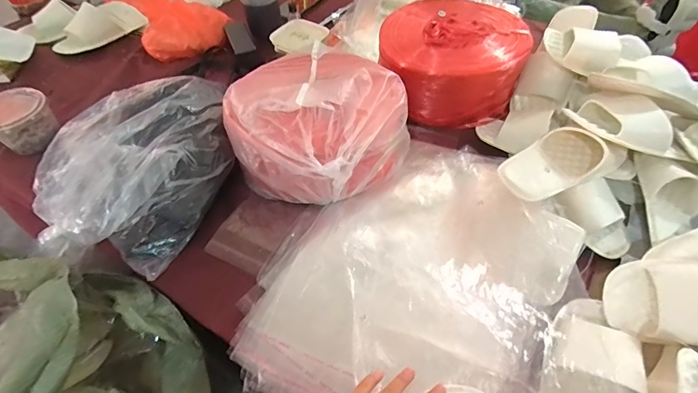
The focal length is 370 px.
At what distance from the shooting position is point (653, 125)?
52.3cm

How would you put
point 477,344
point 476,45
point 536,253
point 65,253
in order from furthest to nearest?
1. point 476,45
2. point 65,253
3. point 536,253
4. point 477,344

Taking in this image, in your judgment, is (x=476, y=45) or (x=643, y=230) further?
(x=476, y=45)

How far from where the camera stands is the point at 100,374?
57.3 cm

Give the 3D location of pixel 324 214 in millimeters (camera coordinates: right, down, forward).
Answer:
(-40, 28, 601)

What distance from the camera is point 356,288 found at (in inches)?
20.09

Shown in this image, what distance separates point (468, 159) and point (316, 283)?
0.34 m

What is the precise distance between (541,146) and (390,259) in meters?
0.29

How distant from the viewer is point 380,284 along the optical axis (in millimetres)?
507

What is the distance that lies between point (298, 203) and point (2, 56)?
0.82m

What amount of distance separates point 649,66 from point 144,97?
2.614 feet

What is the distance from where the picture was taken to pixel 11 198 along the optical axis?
713mm

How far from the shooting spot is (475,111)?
70.4 centimetres

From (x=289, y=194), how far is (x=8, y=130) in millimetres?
505

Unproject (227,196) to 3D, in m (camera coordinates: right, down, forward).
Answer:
(-0.203, 0.000, 0.627)

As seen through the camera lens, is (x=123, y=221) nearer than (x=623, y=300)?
No

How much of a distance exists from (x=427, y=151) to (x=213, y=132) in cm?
35.9

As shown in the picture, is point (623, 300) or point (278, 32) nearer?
point (623, 300)

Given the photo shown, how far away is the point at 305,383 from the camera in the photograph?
45.9 centimetres

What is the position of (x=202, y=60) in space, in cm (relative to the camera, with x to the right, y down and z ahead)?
(-31.7, -29.4, 81.1)

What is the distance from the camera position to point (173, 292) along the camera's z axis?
54.2 cm

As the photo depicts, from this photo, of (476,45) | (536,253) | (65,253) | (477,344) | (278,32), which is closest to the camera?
(477,344)

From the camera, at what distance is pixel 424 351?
460mm
